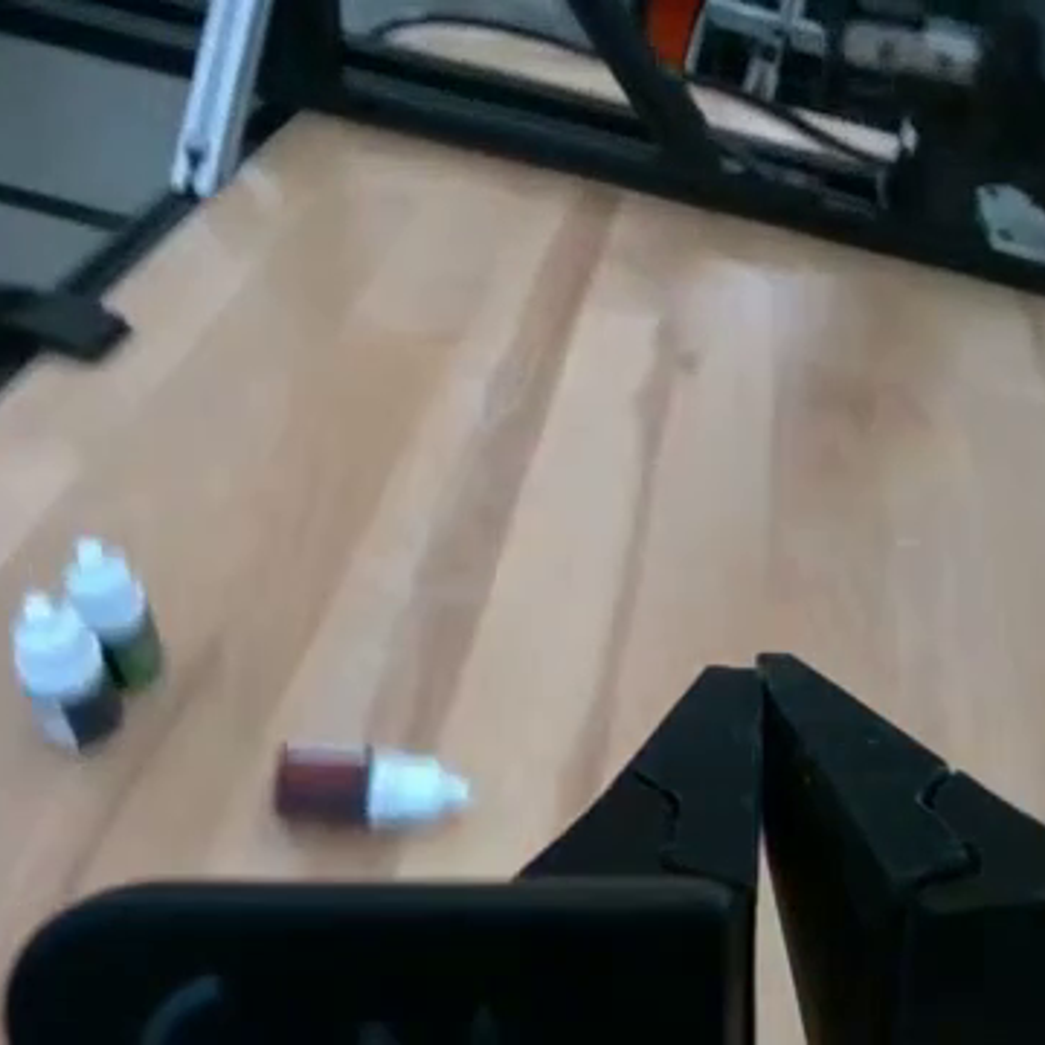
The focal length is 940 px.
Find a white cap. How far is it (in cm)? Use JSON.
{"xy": [56, 642], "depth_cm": 22.4}
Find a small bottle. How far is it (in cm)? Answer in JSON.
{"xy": [100, 582], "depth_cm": 23.5}
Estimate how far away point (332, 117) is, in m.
0.505
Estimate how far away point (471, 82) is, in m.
0.525
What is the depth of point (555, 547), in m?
0.328
